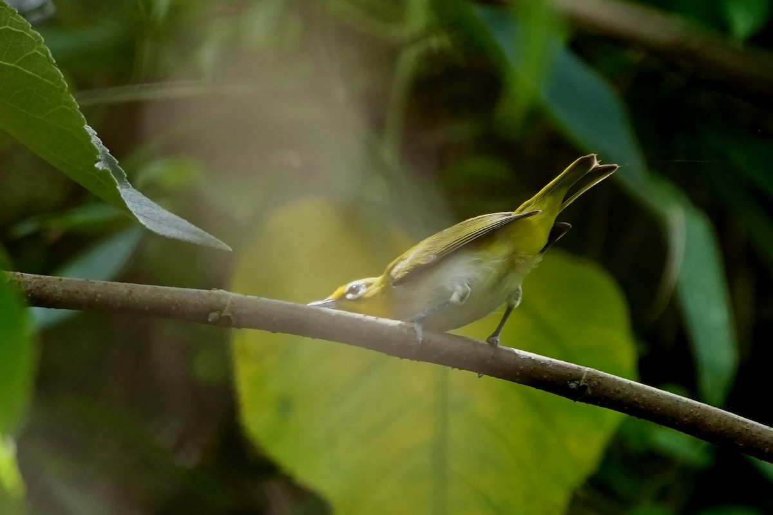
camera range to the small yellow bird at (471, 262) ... 36.8 cm
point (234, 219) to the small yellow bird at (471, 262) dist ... 18.6 cm
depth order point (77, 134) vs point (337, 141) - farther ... point (337, 141)
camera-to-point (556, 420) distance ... 42.4 cm
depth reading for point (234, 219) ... 52.6 cm
